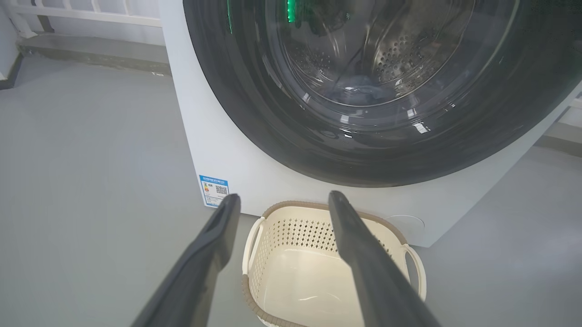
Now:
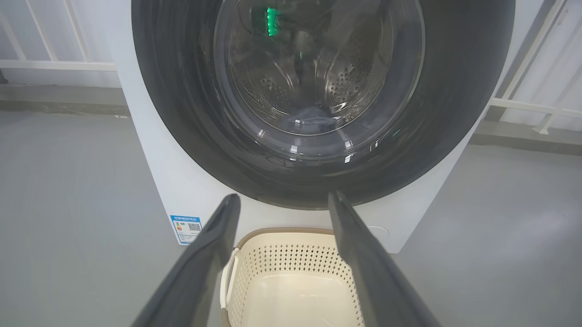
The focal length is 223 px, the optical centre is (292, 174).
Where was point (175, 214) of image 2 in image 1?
[204, 175]
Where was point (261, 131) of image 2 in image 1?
[305, 96]
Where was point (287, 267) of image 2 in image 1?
[309, 243]
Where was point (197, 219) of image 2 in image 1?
[225, 182]
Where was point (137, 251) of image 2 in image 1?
[165, 206]
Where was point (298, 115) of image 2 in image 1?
[343, 83]
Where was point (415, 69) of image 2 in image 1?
[503, 35]
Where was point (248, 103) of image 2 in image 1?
[294, 61]
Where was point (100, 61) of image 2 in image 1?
[141, 15]
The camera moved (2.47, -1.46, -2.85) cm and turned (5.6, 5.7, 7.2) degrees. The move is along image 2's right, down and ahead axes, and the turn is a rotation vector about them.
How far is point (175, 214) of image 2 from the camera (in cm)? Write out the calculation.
Match in image 1: (204, 175)
Lens distortion: small
Without the rotation = (204, 175) rotated by (-5.6, -5.7, -7.2) degrees = (179, 210)
Disparity in x = 179 - 175 = 4 px, too small to triangulate
Estimated depth ~ 50.2 cm
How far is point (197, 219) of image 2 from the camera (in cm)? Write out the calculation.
Match in image 1: (225, 182)
Lens distortion: small
Without the rotation = (225, 182) rotated by (-5.6, -5.7, -7.2) degrees = (202, 215)
Disparity in x = 202 - 197 = 5 px, too small to triangulate
Estimated depth ~ 50.9 cm
